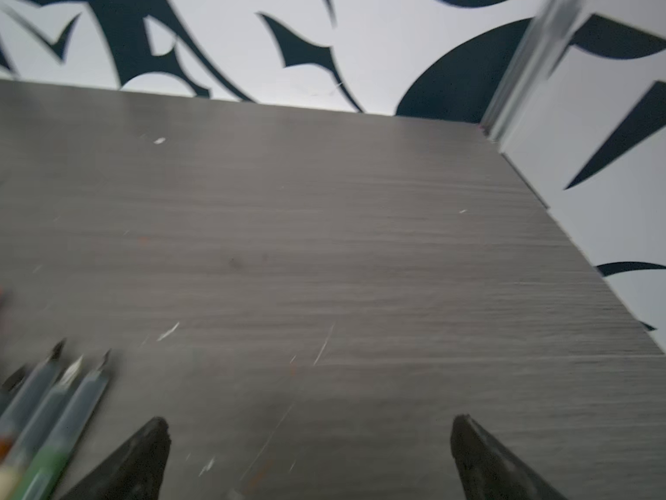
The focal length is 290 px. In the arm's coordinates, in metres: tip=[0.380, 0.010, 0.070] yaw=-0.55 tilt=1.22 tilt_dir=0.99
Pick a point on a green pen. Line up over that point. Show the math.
Green pen: at (37, 484)
Going straight down, the gripper lands at: (302, 471)
Gap right in the image: about -0.108 m
Gap up in the image: about -0.007 m
Image right, in the arm's axes = (cos(yaw), sin(yaw)) = (cos(-0.55), sin(-0.55)) = (0.853, -0.523)
Image up, in the arm's axes = (-sin(yaw), cos(yaw)) = (0.523, 0.853)
Move = gap right * image right + gap up * image up = -0.108 * (0.853, -0.523) + (-0.007) * (0.523, 0.853) = (-0.096, 0.051) m
Target = tip + move = (0.380, 0.010) + (-0.096, 0.051) = (0.284, 0.061) m
Length of the move = sqrt((-0.096)^2 + 0.051^2) = 0.109 m
Lined up already (within 0.02 m)? 0.109 >= 0.02, so no
